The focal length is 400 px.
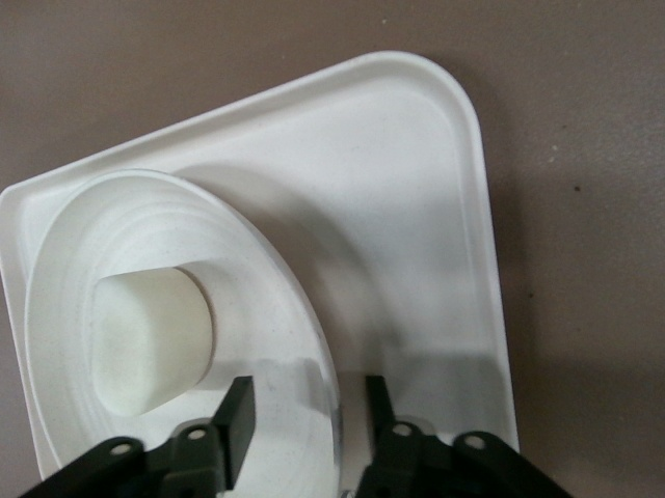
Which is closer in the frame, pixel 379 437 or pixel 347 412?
pixel 379 437

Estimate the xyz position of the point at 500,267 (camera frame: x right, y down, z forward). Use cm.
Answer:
(5.4, 0.5, 13.2)

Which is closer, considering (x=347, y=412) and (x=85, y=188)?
(x=347, y=412)

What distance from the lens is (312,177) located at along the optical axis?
0.512 ft

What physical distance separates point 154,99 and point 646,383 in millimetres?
228

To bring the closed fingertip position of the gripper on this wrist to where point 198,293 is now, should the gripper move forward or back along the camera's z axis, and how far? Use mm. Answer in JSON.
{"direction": "forward", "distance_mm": 24}

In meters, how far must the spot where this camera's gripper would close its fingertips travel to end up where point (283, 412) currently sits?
0.016

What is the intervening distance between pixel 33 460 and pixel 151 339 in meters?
0.236

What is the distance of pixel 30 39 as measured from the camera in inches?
9.32

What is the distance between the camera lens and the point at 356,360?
15.7 cm

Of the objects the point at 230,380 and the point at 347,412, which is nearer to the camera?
the point at 347,412

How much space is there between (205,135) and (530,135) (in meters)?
0.132

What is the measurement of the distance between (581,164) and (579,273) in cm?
3.3

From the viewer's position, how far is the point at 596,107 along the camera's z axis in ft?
0.378

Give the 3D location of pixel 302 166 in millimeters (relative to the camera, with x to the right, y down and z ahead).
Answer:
(-13, -33, 158)

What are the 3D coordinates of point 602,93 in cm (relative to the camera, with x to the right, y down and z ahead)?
(7.7, -4.5, 11.4)

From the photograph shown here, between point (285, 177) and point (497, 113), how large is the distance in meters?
0.081

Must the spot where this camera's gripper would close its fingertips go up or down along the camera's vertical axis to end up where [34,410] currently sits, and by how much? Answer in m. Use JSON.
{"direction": "down", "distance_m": 0.050}

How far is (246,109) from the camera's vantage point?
0.535ft

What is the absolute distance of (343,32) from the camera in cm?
14.8

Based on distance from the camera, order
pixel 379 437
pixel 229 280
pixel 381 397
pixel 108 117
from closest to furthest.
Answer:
1. pixel 379 437
2. pixel 381 397
3. pixel 229 280
4. pixel 108 117

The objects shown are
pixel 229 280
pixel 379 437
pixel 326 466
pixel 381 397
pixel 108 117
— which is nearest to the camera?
pixel 379 437

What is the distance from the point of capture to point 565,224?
0.122m

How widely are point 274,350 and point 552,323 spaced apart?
0.106 metres

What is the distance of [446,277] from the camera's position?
13.7cm

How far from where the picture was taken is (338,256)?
15.5 centimetres

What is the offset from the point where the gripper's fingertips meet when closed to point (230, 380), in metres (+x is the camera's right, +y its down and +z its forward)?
(-0.039, 0.002, 0.026)
